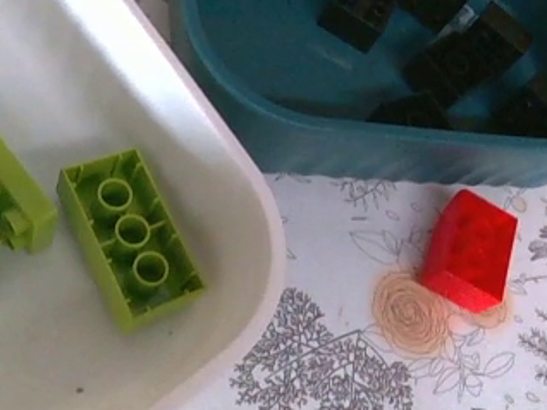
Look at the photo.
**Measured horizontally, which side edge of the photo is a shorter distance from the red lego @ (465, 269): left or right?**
right

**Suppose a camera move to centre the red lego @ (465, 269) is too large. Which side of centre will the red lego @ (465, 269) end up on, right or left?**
left

